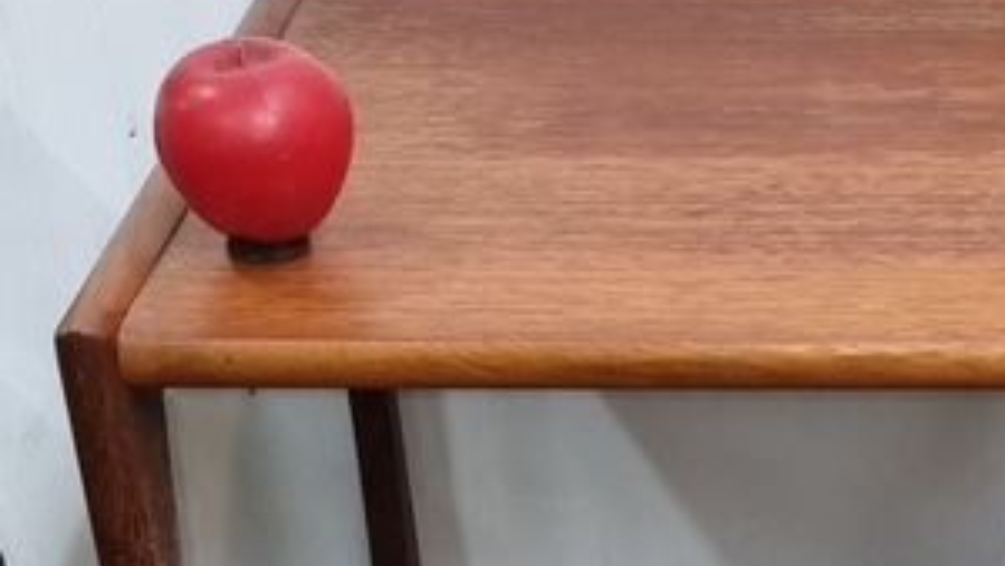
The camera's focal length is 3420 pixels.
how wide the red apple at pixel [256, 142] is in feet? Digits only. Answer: 0.3
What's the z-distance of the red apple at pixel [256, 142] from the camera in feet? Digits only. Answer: 4.0
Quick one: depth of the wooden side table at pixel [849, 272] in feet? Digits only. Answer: 4.2
